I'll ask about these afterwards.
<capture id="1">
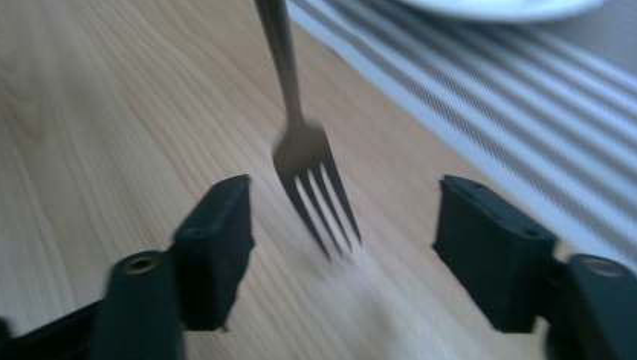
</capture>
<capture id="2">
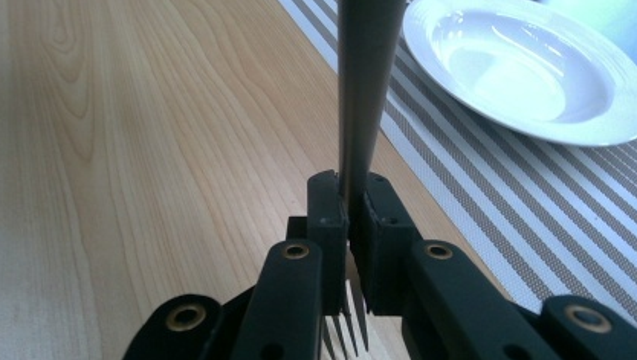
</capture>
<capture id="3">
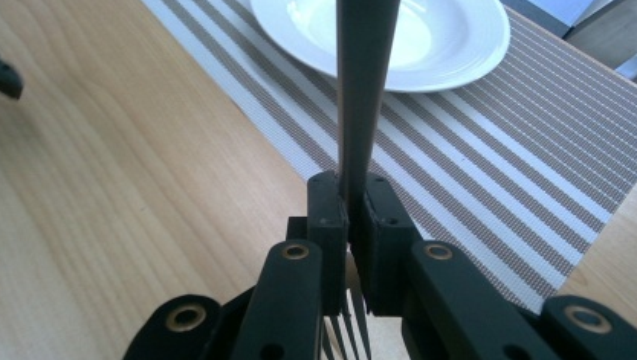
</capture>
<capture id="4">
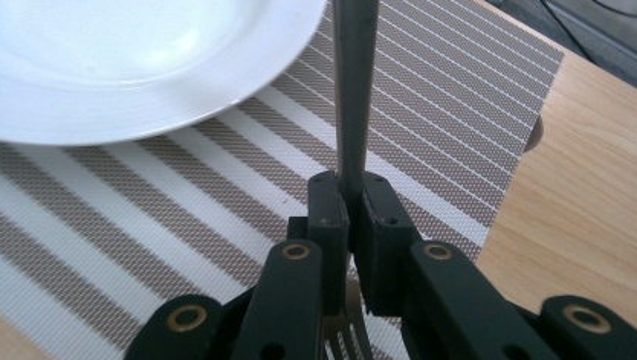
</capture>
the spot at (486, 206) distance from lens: 17.5 cm
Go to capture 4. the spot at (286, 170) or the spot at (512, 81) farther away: the spot at (512, 81)
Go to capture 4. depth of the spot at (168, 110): 12.8 cm
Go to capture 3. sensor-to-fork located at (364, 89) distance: 5.7 cm
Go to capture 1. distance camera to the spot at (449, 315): 14.8 cm
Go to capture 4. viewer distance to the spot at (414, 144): 18.2 cm
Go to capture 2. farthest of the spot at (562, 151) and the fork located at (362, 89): the spot at (562, 151)
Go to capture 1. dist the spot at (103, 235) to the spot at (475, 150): 20.9 cm
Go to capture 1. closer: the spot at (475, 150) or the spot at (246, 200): the spot at (246, 200)
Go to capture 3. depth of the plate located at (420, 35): 29.1 cm
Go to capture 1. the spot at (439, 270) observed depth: 15.8 cm
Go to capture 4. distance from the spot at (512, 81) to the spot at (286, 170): 15.8 cm
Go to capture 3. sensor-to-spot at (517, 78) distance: 28.9 cm
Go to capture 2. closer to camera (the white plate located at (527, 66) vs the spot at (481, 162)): the spot at (481, 162)
